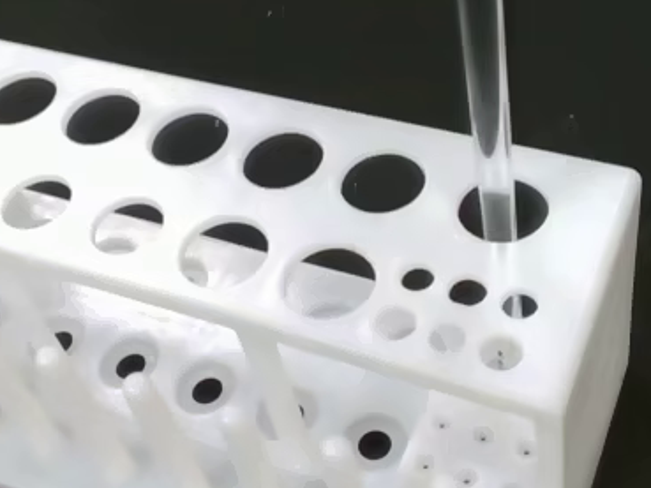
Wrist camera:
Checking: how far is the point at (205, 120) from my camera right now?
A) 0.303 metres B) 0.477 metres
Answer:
A
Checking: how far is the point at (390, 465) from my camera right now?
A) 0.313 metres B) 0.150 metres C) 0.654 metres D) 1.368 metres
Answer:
A
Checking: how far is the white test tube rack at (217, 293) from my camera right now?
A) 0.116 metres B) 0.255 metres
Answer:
B
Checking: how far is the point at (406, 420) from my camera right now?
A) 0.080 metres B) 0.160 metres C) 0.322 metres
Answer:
C
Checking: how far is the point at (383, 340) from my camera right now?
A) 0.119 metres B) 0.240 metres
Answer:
B
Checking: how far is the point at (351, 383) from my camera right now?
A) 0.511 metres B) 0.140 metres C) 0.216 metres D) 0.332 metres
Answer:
D
